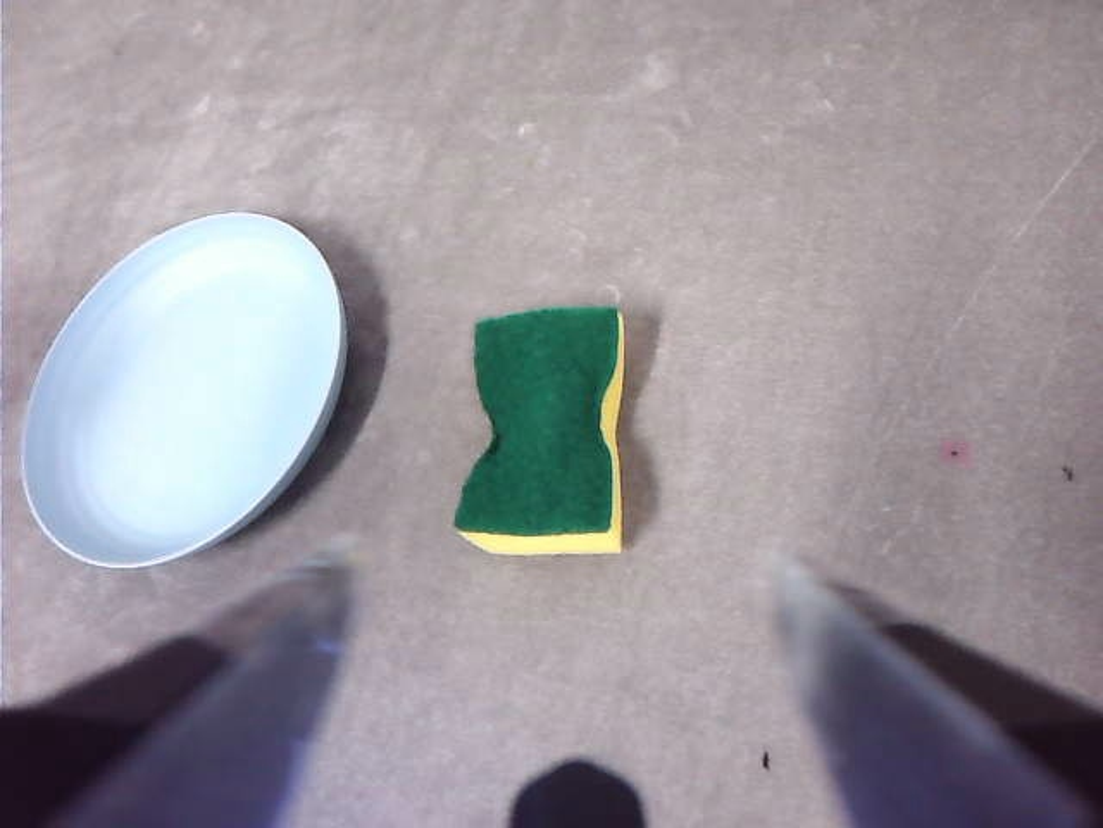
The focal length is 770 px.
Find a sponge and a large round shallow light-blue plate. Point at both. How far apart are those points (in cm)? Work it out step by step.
Sponge: at (542, 490), depth ≈ 30.6 cm
Large round shallow light-blue plate: at (190, 380), depth ≈ 43.1 cm
Difference in the image plane ≈ 20.4 cm
Depth difference = 43.1 - 30.6 = 12.5 cm
Distance = √(difference in the image plane² + depth difference²) = √(20.4² + 12.5²) = 23.9 cm
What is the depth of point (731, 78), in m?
0.40
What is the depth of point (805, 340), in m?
0.33
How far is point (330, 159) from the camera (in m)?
0.47
